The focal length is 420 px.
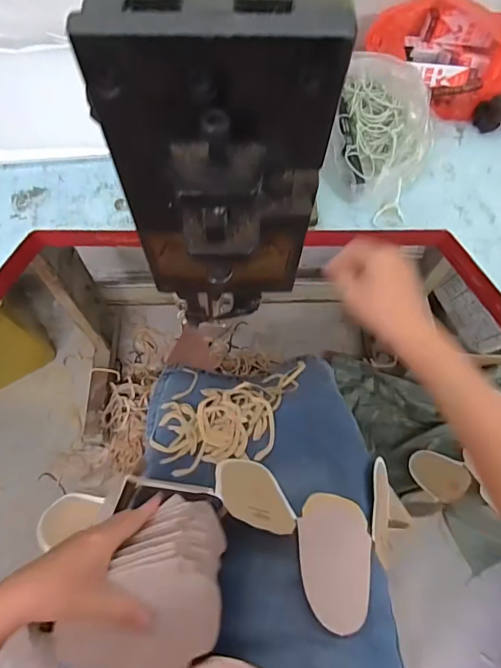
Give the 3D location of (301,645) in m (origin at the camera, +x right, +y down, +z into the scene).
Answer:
(0.052, 0.320, 0.463)

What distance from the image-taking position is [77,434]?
43.47 inches

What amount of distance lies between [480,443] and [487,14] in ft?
1.899

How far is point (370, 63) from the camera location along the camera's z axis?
0.478m

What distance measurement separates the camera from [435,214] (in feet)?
1.722

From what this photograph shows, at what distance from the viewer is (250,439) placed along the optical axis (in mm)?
587

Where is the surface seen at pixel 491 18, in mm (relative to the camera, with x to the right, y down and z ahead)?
(332, -437, 560)

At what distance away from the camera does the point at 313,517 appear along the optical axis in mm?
499

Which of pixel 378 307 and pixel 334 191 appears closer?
pixel 378 307

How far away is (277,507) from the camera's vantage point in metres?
0.500

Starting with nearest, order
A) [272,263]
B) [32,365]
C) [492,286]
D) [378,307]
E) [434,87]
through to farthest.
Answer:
[272,263] < [378,307] < [492,286] < [434,87] < [32,365]

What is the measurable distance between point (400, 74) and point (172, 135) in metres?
0.471

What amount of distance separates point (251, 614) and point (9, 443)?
0.882m

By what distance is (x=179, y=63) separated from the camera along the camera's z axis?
0.108 meters

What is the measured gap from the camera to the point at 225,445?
0.587 m

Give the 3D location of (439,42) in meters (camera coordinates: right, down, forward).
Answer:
(0.283, -0.438, 0.609)

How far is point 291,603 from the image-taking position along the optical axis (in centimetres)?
47.8

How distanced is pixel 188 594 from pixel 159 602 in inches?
1.00

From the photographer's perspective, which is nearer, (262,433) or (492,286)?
(492,286)

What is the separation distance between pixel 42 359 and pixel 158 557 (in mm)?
945

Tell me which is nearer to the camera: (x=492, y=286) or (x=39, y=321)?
(x=492, y=286)

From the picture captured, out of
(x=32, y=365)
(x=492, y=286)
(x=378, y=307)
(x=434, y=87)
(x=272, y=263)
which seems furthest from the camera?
(x=32, y=365)

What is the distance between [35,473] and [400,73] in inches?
44.98
